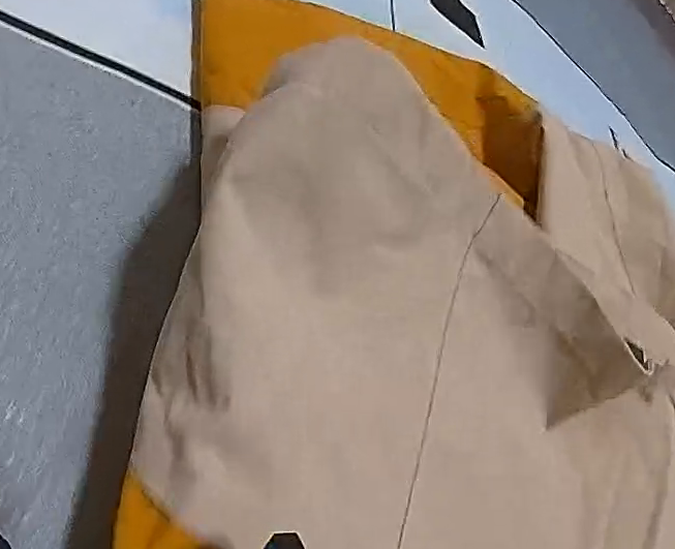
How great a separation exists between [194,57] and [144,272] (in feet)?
0.331

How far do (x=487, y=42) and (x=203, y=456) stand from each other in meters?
0.403

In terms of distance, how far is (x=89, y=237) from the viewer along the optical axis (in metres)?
0.193

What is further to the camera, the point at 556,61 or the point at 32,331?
the point at 556,61

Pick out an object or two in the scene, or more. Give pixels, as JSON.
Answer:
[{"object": "beige-and-mustard garment", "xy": [349, 354]}]

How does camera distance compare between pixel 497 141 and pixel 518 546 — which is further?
pixel 497 141

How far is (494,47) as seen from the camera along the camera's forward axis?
0.460m

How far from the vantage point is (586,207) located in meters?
0.371

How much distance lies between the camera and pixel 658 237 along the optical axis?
0.421 m

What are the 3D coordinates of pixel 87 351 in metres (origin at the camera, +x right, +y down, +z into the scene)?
(-0.075, 0.022, 0.180)

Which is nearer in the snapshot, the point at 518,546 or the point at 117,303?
the point at 117,303

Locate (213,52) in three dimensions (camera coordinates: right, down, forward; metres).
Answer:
(-0.044, -0.090, 0.242)

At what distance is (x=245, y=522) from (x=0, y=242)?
0.110 metres

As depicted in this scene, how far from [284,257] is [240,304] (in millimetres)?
24

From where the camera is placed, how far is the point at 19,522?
0.149 meters

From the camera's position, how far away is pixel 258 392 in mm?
164

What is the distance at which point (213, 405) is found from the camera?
0.156 metres

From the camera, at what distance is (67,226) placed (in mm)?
189
